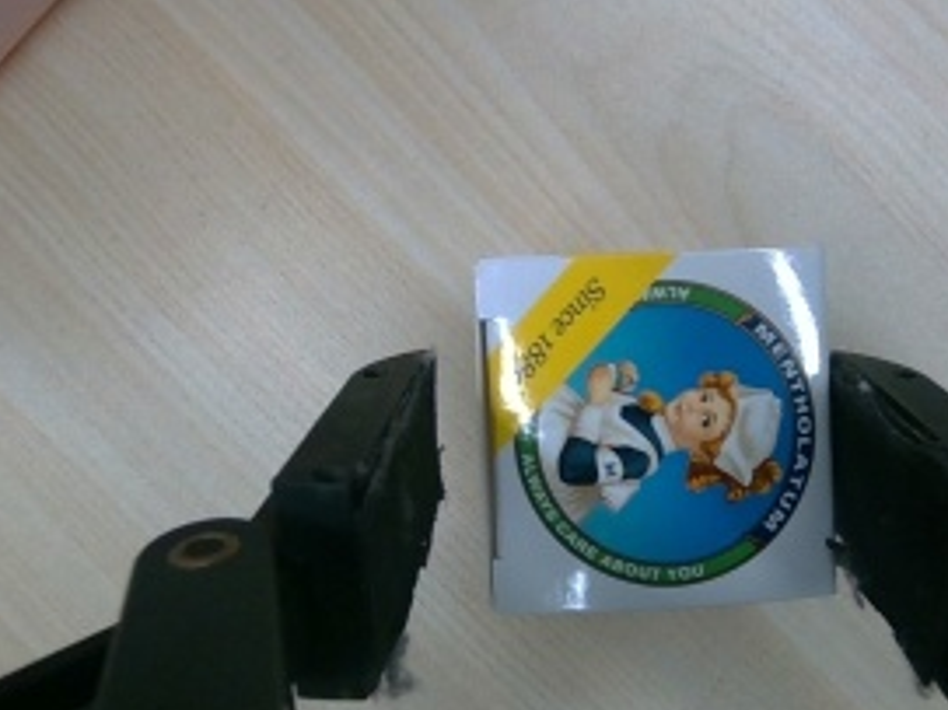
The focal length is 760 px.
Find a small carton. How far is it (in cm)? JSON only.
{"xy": [652, 351], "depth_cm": 9.2}
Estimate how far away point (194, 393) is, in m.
0.158
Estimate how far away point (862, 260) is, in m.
0.157
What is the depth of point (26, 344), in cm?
15.8
